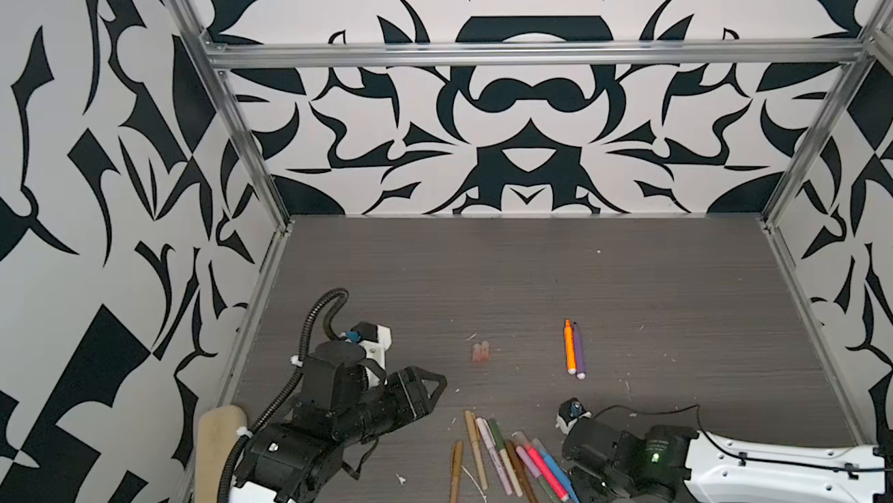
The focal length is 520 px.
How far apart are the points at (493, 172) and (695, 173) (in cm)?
46.6
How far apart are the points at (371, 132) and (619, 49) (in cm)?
53.0
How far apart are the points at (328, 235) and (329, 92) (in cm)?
35.2
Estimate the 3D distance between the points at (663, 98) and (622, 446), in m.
0.725
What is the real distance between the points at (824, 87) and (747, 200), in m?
0.304
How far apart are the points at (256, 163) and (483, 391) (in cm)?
69.6
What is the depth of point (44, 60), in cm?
63.4
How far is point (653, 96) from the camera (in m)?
1.049
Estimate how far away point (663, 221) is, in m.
1.247
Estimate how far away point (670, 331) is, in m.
1.036
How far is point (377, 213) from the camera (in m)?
1.265
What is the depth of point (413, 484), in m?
0.848
